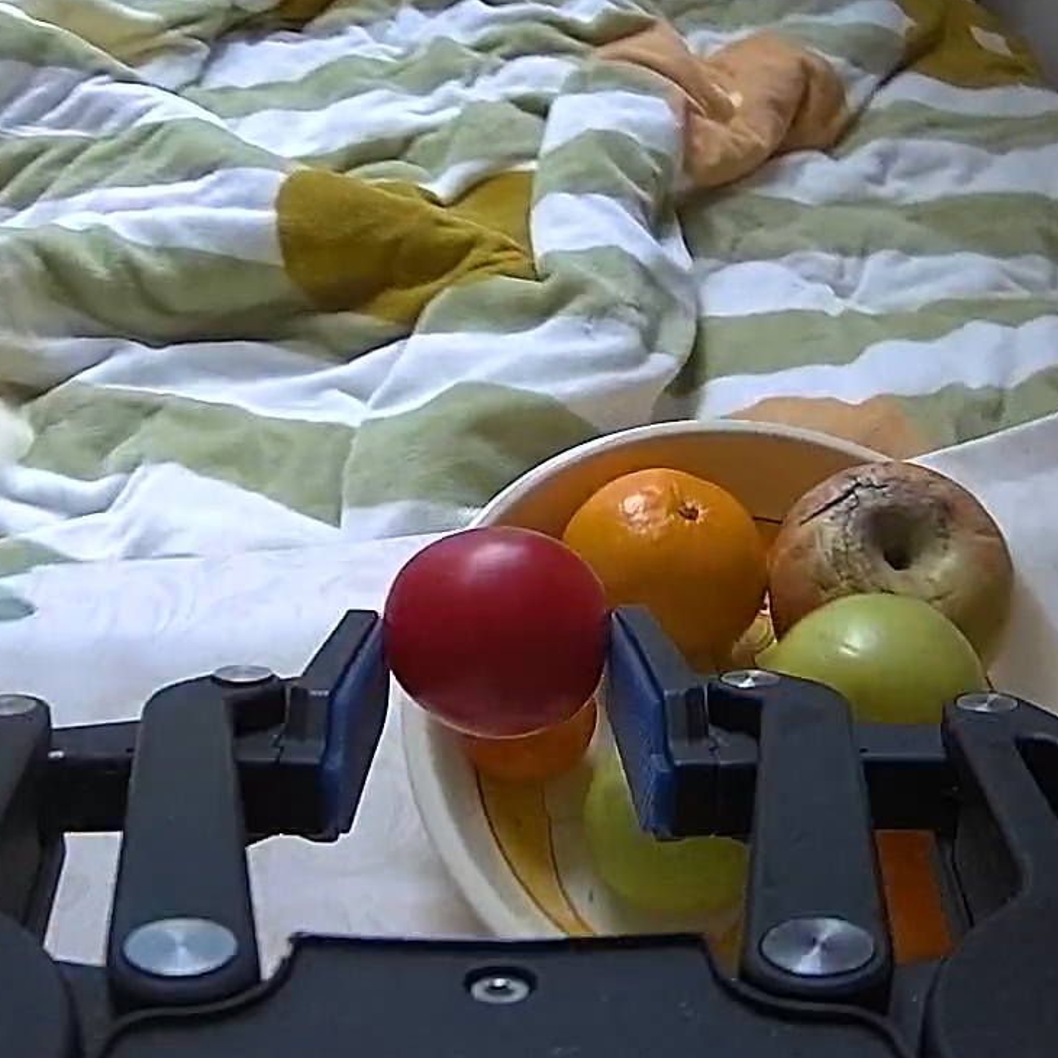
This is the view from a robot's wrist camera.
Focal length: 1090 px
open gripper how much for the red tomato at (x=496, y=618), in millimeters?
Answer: Approx. 28 mm.
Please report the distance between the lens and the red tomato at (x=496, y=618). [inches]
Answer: Approx. 5.2 in.
